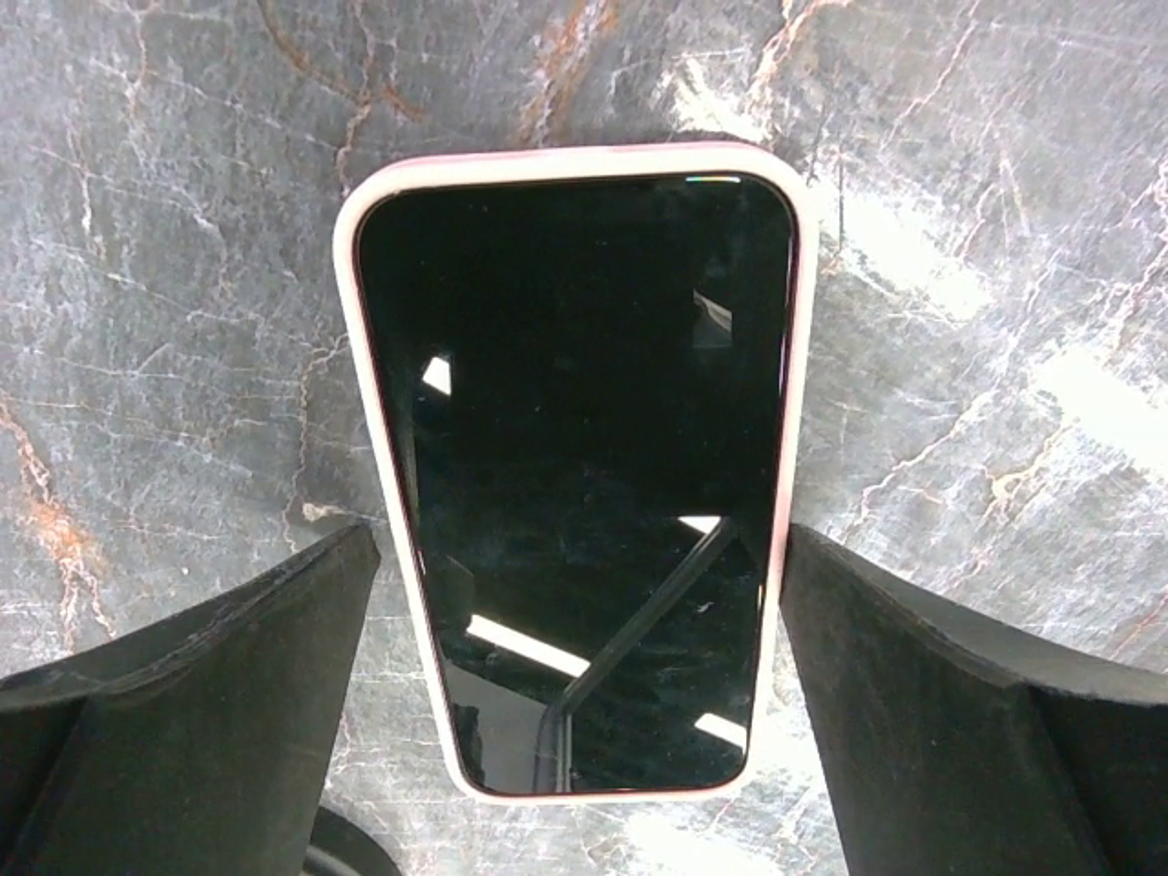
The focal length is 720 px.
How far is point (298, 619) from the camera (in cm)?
11.2
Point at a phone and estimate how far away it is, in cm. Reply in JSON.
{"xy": [577, 323], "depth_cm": 11.9}
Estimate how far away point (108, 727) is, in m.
0.067
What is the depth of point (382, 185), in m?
0.110
